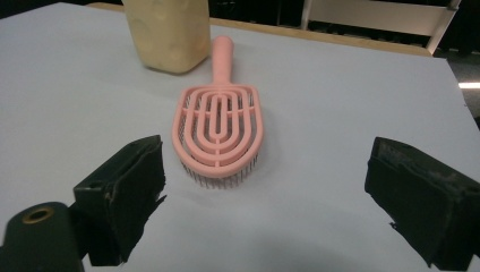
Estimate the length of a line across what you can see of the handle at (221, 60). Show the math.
True size ≈ 2.2 cm
Edges: (213, 60), (231, 60)
Size in pixels = 231 − 213 = 18 px
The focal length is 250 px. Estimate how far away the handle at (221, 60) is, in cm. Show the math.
Distance from the camera = focal length × true size / size in pixels = 250 × 2.2 / 18 = 30.6 cm
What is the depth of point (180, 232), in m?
0.17
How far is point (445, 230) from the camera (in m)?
0.06
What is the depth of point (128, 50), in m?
0.39
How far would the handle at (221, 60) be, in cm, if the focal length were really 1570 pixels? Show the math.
Distance from the camera = focal length × true size / size in pixels = 1570 × 2.2 / 18 = 191.9 cm
